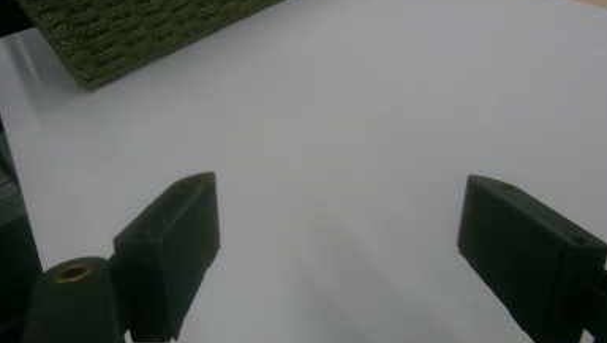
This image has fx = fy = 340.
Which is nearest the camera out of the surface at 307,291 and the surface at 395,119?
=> surface at 307,291
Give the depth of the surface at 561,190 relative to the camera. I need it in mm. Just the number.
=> 204
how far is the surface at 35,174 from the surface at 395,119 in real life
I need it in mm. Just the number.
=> 276
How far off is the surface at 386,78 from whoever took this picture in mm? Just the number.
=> 291
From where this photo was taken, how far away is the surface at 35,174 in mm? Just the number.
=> 261
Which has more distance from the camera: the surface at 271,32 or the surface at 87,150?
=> surface at 271,32
